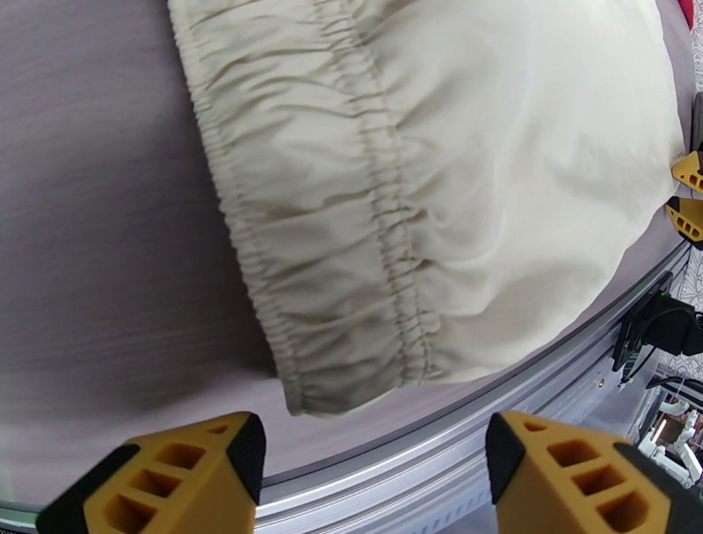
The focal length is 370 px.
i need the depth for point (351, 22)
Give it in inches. As far as I can tell, point (351, 22) is 3.5 inches from the camera.
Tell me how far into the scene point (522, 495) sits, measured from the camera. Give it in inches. The distance from the camera to point (522, 495) is 2.5 inches.
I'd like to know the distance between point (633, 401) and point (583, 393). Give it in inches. The 3D distance between point (633, 401) and point (583, 393) comes to 16.0 inches.
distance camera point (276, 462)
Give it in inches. Seen from the camera, point (276, 462) lies at a depth of 5.0 inches.
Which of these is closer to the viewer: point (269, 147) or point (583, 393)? Comparing point (269, 147) with point (583, 393), the nearer to the camera is point (269, 147).
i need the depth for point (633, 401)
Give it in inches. Point (633, 401) is at a depth of 20.0 inches.
